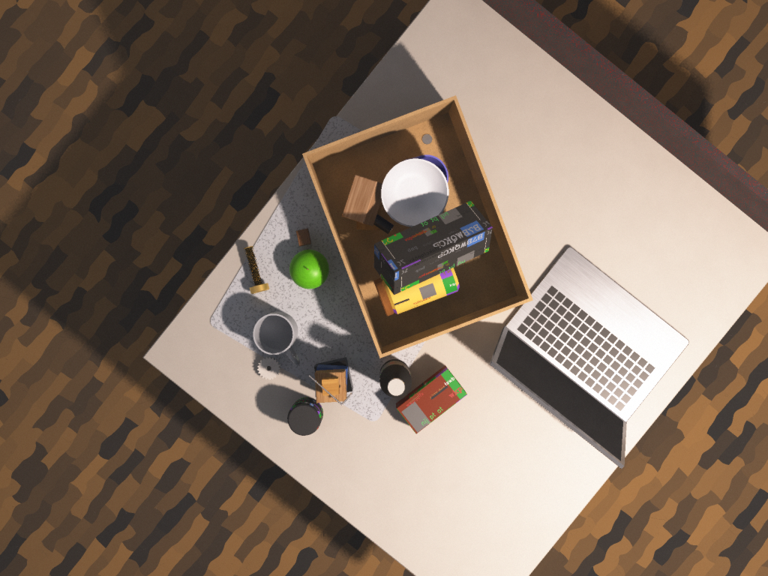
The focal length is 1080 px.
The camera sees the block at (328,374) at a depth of 1.97 m.
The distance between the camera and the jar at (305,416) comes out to 2.05 m.
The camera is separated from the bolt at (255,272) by 2.11 m.
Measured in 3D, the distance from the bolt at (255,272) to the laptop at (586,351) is 0.67 m.
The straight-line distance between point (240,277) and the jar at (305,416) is 0.31 m.
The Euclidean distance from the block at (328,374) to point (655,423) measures 1.15 m.
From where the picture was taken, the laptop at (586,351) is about 2.13 m away.
